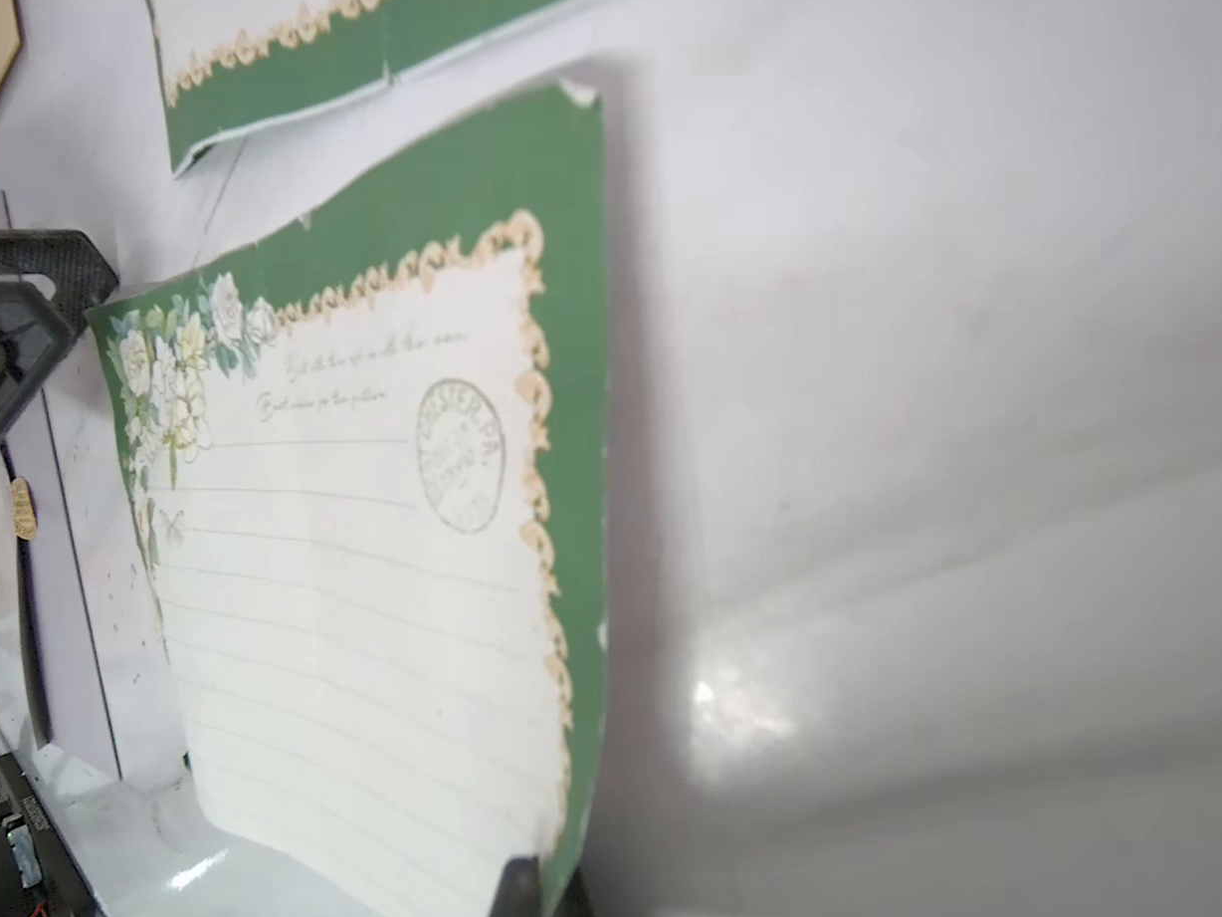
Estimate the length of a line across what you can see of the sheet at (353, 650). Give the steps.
Actual size ≈ 12.7 cm
Edge pixels: (346, 190), (358, 899)
Size in the image = √((358 − 346)² + (899 − 190)²) = 709 px
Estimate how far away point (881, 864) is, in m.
0.07
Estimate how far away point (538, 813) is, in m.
0.10
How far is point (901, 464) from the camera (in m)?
0.06
